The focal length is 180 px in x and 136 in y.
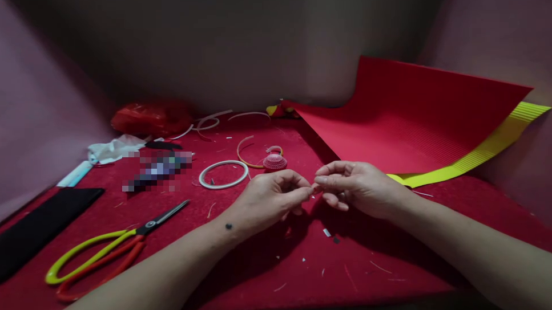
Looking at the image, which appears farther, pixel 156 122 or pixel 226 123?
pixel 226 123

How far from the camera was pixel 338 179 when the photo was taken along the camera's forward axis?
208 millimetres

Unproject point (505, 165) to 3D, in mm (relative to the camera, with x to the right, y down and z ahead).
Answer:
(349, 20, 232)

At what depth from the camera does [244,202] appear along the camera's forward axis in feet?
0.60

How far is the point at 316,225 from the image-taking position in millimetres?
239

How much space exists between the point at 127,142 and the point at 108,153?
4.7cm

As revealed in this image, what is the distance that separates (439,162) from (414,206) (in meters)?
0.21

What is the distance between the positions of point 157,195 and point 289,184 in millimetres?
239

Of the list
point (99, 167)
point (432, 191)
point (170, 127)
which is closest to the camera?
point (432, 191)

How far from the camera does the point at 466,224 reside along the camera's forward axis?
14.7cm

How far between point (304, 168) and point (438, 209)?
8.39 inches

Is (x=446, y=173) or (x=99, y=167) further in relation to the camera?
(x=99, y=167)

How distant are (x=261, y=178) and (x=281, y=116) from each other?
0.38 m

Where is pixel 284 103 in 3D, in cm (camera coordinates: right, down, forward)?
(2.9, -20.3, 54.1)

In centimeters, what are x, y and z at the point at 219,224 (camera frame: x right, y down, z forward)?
(-5.2, 8.9, 17.8)

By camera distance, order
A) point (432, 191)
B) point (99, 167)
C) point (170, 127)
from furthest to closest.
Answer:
1. point (170, 127)
2. point (99, 167)
3. point (432, 191)

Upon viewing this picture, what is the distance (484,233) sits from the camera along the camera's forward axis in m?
0.14

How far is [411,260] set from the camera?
0.19 meters

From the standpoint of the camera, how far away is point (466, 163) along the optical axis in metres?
0.27

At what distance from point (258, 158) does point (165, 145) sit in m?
0.24

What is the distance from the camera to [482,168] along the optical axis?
0.848ft

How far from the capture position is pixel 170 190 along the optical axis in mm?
336
